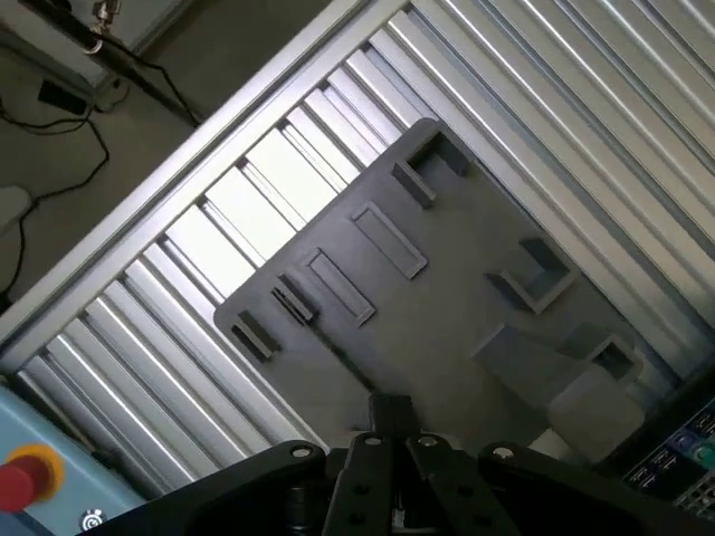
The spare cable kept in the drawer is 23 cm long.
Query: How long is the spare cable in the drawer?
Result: 23 cm
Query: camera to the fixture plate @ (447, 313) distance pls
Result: 30.0 cm, roughly.
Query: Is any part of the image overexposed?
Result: Yes, a patch of the metal surface is glaring white.
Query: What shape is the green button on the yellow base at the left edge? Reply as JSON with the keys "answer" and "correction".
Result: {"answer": "round", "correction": "The button on the yellow base is red, not green."}
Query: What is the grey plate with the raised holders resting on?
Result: The grey plate is resting on a ridged silver metal surface.
